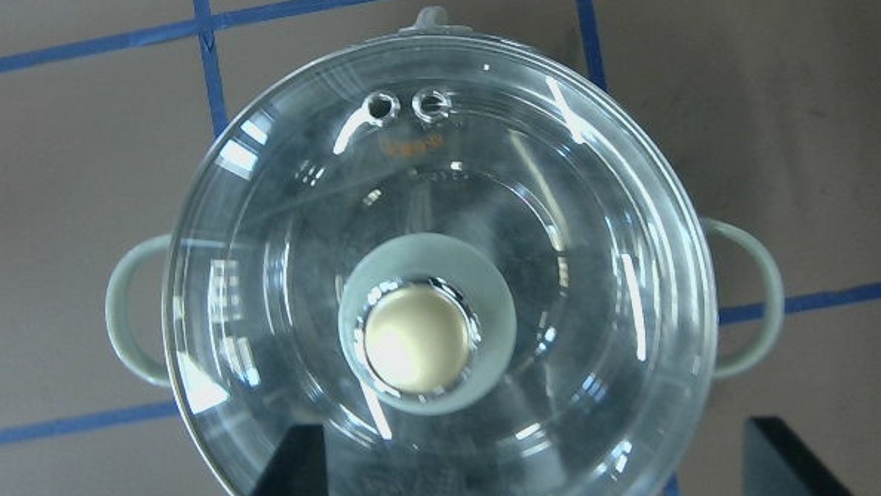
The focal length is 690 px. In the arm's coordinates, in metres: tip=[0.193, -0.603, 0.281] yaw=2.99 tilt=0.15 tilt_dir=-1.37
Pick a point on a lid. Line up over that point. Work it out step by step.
Lid: at (439, 259)
Going straight down, the gripper lands at: (522, 295)
Gap right in the image ≈ -0.032 m
Gap up in the image ≈ 0.035 m
Image right, in the arm's axes = (cos(yaw), sin(yaw)) = (cos(2.99), sin(2.99)) = (-0.989, 0.151)
Image up, in the arm's axes = (-sin(yaw), cos(yaw)) = (-0.151, -0.989)
Move = gap right * image right + gap up * image up = -0.032 * (-0.989, 0.151) + 0.035 * (-0.151, -0.989) = (0.026, -0.039) m
Goal = tip + move = (0.193, -0.603) + (0.026, -0.039) = (0.219, -0.642) m
Distance to move = sqrt(0.026^2 + (-0.039)^2) = 0.047 m
Already lined up (within 0.02 m)? 0.047 >= 0.02, so no
